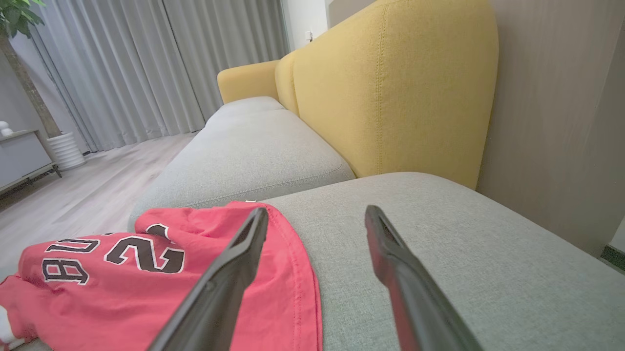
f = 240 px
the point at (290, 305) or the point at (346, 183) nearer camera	The point at (290, 305)
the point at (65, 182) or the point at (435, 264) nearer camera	The point at (435, 264)
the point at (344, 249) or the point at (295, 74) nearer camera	The point at (344, 249)
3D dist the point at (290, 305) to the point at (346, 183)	27.3 centimeters
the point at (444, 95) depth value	48.8 centimeters
